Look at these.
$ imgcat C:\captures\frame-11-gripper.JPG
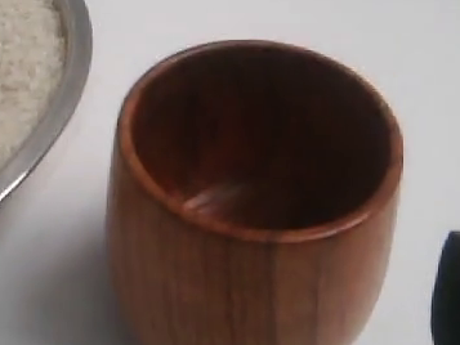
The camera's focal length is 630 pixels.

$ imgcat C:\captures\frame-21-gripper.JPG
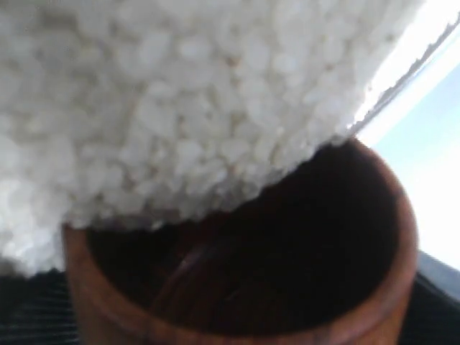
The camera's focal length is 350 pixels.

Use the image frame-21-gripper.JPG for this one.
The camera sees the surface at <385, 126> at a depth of 34.8 cm.
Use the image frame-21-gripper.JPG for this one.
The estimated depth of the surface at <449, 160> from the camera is 47.4 cm.
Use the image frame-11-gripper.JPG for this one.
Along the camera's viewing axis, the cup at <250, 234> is 12.8 cm out.
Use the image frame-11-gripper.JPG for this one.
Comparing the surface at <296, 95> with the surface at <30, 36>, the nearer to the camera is the surface at <296, 95>.
